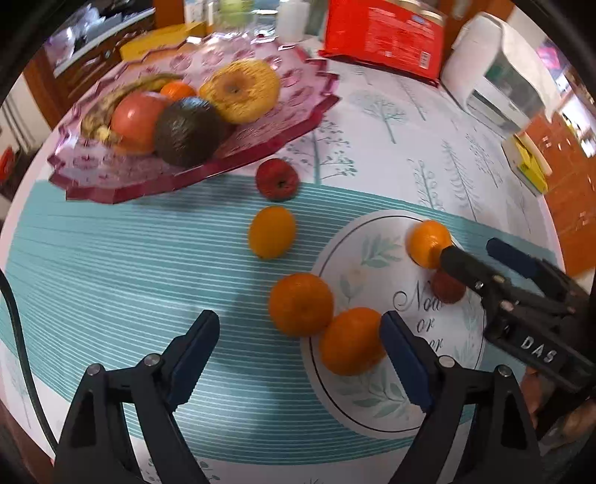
Scanning the image from left to right, is the dark avocado passed before the smaller orange located at (301,299)?
Yes.
In a list sorted by increasing x-coordinate, would an object exactly at the image centre come after or before the dark avocado?
After.
